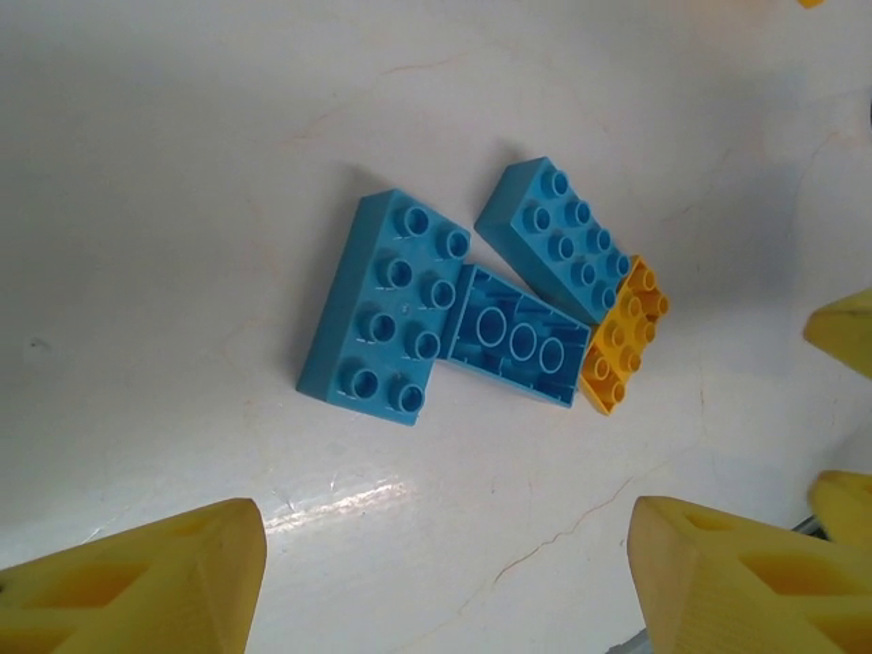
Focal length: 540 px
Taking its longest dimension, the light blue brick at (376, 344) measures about 6.1 cm.
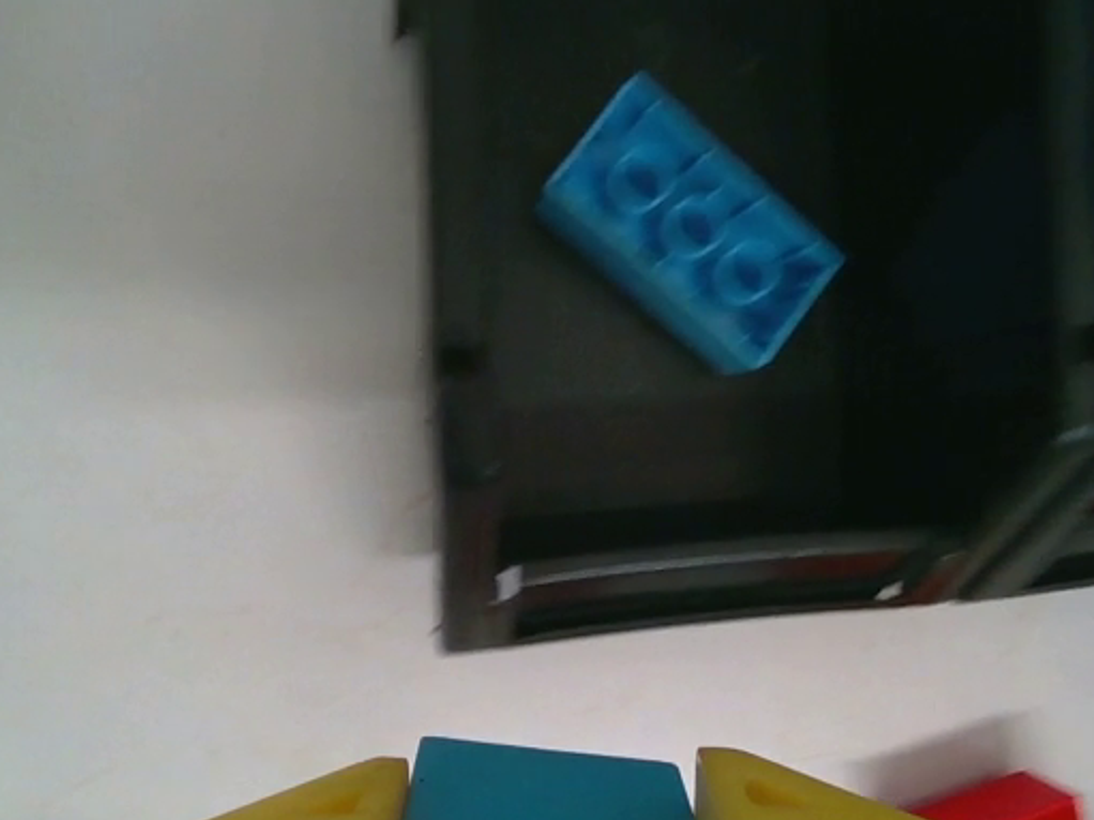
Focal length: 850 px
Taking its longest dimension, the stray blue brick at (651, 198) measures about 6.4 cm.
